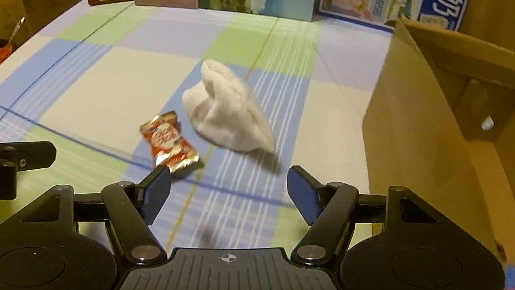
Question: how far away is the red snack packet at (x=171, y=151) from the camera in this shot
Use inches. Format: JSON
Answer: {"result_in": 9.5}

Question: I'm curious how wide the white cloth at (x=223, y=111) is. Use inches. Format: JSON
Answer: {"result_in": 3.3}

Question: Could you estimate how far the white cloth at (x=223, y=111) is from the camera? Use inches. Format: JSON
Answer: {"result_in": 9.1}

